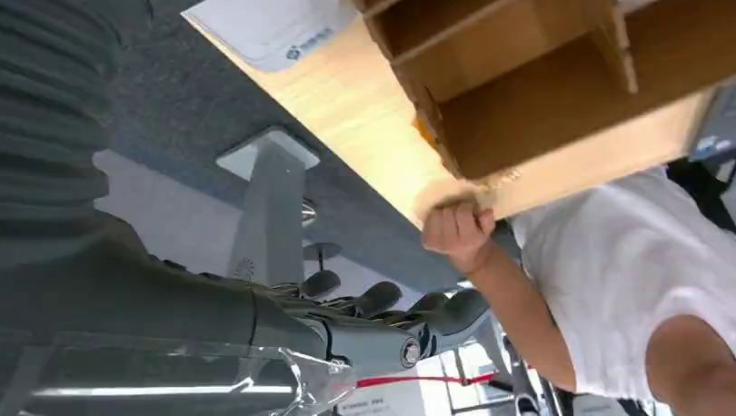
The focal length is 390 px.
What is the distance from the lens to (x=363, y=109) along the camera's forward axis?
0.367 metres

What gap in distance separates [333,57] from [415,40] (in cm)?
13.6

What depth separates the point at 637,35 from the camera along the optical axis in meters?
0.210

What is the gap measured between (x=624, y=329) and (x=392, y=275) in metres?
2.618

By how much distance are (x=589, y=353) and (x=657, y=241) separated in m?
0.245

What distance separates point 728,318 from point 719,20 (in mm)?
683

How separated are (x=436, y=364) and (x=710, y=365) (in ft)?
17.412

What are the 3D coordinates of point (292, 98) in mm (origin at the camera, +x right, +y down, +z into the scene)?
(-65, -94, 339)

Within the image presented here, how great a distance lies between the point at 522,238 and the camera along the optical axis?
91.5 centimetres

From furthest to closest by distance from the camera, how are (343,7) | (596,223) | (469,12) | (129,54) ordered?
(129,54) > (596,223) > (343,7) > (469,12)

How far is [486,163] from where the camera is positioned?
0.746 ft

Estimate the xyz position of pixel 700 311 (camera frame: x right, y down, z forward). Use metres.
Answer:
(0.563, 0.175, 0.656)

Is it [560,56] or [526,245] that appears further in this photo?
[526,245]

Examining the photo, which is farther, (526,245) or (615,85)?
(526,245)

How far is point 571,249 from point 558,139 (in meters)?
0.671

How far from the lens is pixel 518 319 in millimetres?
741

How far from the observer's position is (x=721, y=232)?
2.356 feet

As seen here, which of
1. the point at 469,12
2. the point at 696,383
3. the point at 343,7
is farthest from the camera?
the point at 696,383

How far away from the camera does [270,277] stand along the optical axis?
1.247 meters

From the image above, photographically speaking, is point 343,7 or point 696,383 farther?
point 696,383

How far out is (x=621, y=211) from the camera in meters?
0.759

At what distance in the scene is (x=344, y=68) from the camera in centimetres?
32.1

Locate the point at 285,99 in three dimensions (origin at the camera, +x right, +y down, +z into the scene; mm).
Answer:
(-70, -93, 337)
